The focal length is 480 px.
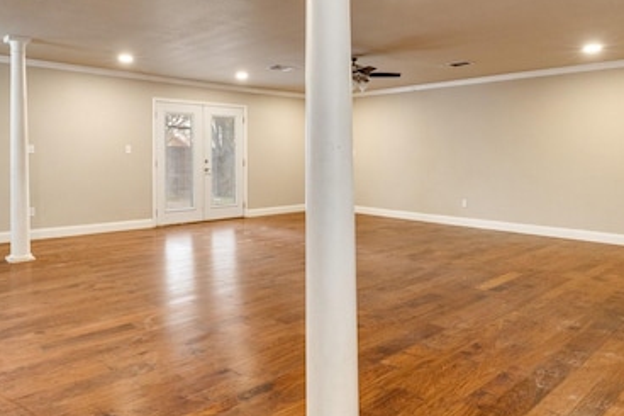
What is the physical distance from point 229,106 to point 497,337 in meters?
6.44

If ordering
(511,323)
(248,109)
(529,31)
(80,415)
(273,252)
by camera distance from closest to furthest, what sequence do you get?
(80,415) → (511,323) → (529,31) → (273,252) → (248,109)

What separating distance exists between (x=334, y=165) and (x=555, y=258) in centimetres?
512

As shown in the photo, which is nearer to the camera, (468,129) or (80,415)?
(80,415)

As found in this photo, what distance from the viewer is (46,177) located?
21.2 feet

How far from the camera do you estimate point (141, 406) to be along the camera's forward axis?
242 cm

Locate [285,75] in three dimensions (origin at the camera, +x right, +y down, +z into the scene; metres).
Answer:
(-0.45, -2.15, 7.49)

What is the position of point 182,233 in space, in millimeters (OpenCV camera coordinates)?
(-2035, 376, 7277)

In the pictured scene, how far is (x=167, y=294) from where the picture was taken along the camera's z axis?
4.21 metres

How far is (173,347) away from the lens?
312 cm

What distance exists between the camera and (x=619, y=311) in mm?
4115

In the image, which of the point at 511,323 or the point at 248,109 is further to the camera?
the point at 248,109

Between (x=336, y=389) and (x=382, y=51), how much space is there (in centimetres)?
492

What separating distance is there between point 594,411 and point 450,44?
4.19 meters

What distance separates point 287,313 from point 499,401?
1.65m

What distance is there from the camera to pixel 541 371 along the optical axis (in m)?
3.01

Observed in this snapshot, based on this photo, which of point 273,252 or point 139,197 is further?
point 139,197

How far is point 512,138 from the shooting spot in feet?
25.6

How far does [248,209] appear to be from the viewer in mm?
9128

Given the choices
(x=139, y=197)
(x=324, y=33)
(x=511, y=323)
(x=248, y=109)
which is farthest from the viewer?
(x=248, y=109)

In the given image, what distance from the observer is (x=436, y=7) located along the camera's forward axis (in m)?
4.15

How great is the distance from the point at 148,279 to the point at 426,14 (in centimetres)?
367

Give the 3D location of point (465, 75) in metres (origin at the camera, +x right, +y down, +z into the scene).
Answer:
(2.44, -2.16, 7.79)
